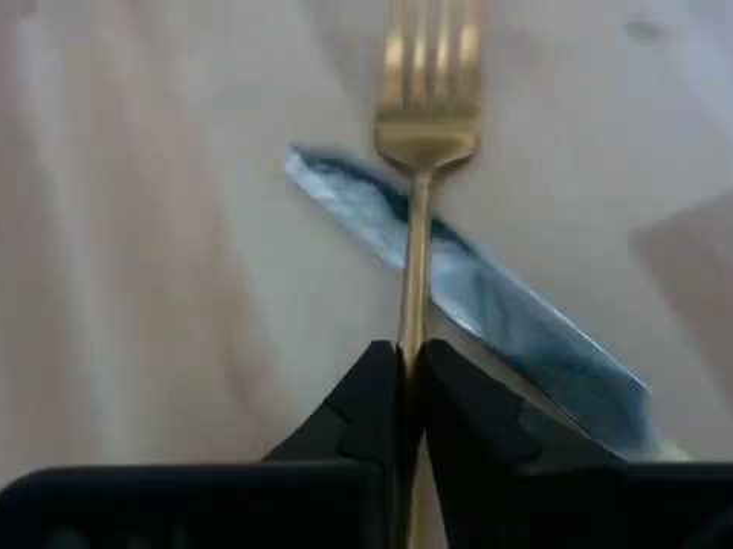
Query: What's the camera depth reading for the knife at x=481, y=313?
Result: around 10.0 cm
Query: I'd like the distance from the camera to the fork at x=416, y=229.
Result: around 10.5 cm
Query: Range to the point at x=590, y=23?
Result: around 11.1 cm
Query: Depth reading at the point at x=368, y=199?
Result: around 10.7 cm
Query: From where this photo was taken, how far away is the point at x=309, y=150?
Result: around 11.1 cm
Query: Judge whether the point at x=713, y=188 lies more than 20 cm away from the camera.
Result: no
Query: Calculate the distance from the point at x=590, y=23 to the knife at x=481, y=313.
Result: around 7.0 cm
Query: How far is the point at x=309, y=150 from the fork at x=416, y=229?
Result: around 3.0 cm
